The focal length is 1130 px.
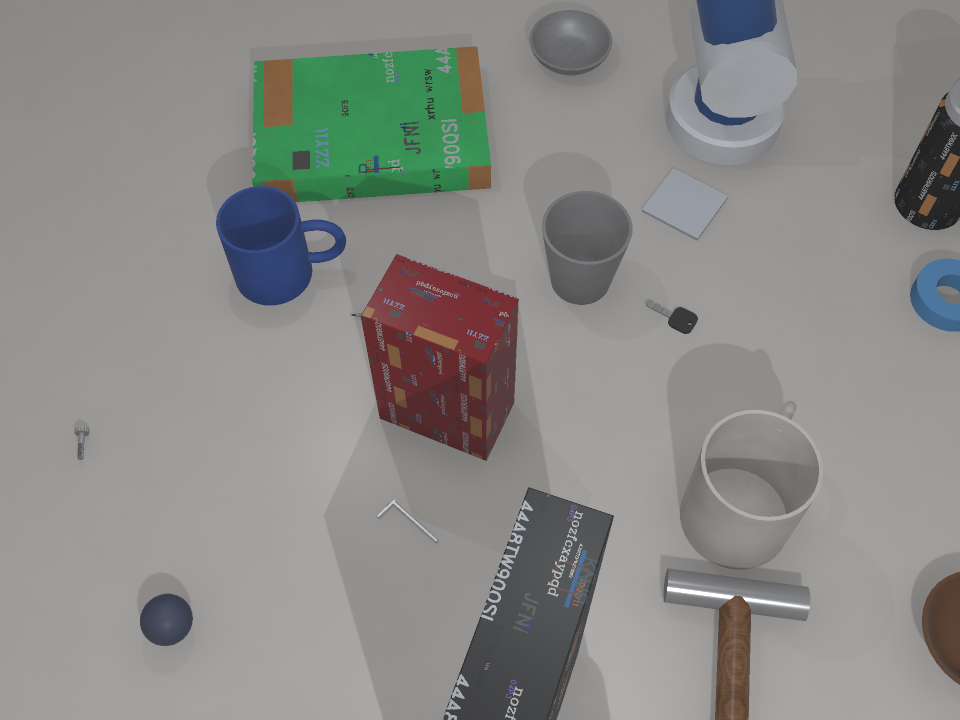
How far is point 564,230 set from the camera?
103.1cm

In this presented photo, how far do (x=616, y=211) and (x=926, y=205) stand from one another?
29.8 centimetres

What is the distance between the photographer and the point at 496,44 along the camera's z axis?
1204 millimetres

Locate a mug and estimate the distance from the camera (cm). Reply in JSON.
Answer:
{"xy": [264, 229], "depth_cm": 105.7}

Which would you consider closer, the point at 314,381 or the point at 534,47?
the point at 314,381

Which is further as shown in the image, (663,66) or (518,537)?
(663,66)

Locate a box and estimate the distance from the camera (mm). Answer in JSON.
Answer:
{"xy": [442, 355], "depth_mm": 835}

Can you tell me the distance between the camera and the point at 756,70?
1017mm

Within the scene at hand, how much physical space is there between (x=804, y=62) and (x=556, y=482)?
0.55 meters

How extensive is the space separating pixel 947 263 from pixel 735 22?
0.30m

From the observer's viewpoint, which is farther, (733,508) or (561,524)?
(733,508)

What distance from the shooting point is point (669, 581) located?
885 millimetres

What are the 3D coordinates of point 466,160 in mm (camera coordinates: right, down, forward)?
(-13, -191, 1082)

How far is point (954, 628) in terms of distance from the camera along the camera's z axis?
888 mm

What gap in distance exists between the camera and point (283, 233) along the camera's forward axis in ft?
3.48

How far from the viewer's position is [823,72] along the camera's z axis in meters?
1.18

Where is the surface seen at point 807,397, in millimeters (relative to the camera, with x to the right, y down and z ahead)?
(288, 33, 994)

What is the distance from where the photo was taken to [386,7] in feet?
4.04

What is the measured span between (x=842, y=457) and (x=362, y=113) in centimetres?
55.5
